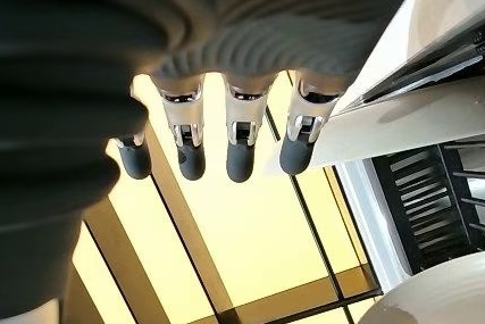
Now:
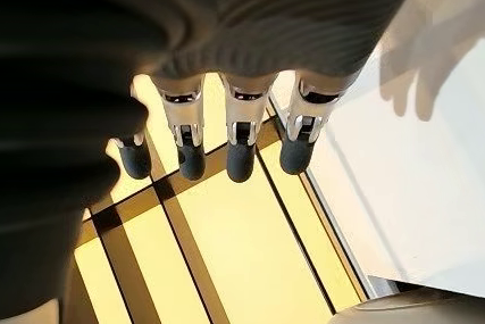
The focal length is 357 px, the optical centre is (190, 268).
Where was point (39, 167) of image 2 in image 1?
on the gripper
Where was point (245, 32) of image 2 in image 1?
on the gripper
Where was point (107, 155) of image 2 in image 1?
on the gripper
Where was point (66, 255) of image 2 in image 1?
on the gripper
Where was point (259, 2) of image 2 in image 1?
on the gripper
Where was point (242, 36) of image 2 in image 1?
on the gripper
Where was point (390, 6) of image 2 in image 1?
on the gripper
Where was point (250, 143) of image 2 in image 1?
on the gripper
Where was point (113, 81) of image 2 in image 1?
on the gripper
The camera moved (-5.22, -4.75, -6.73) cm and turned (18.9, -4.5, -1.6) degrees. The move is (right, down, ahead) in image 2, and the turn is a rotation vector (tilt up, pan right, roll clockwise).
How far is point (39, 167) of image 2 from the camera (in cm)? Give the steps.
Same point in image 1: it moves with the camera, so can't triangulate
Depth by eye ≈ 5.2 cm
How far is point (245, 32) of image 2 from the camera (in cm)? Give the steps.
Same point in image 1: it moves with the camera, so can't triangulate
Depth by eye ≈ 7.5 cm
